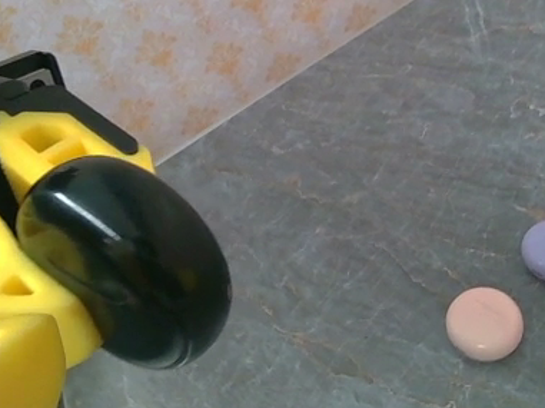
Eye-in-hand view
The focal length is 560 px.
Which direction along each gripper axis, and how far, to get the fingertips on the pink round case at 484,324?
Right 0.116 m; down 0.199 m; forward 0.202 m.

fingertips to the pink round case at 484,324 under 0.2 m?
No.

